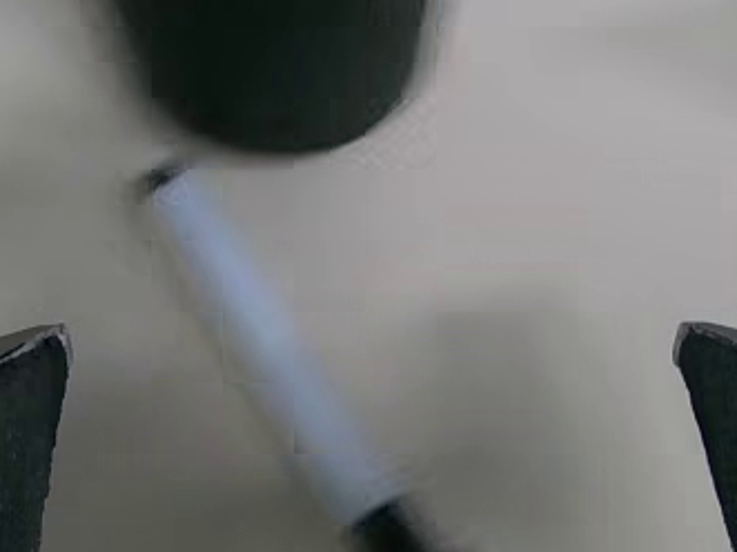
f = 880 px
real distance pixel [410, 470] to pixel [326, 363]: 2.2 cm.
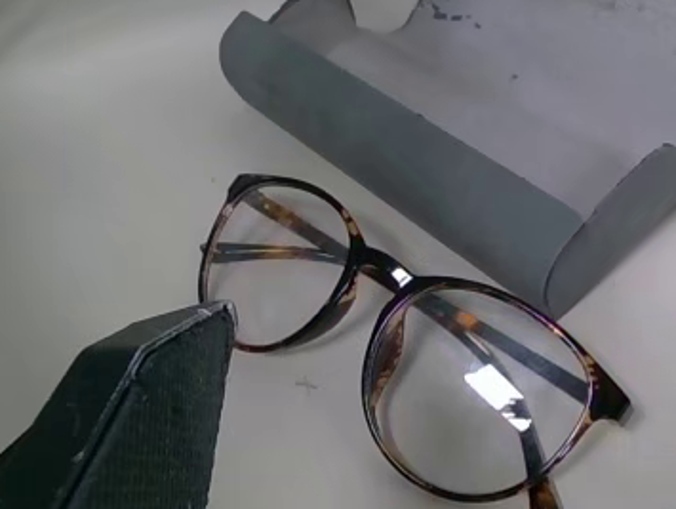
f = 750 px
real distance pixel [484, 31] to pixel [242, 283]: 14.2 cm.
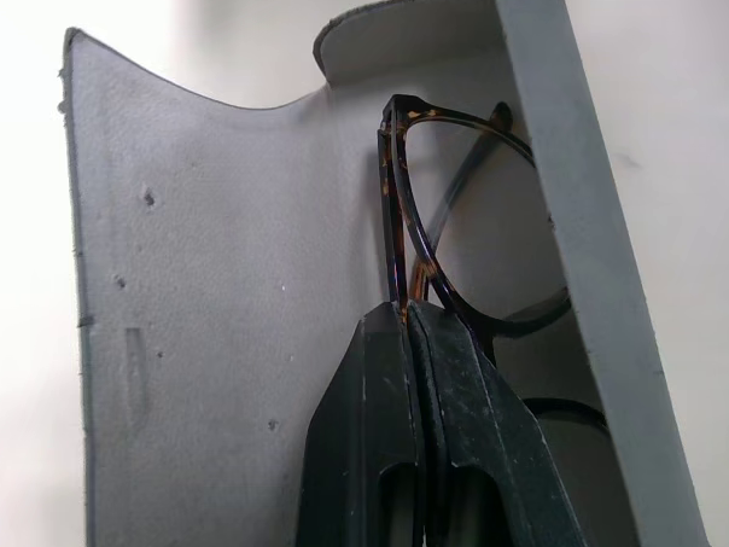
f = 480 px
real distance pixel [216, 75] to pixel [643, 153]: 12.0 cm.
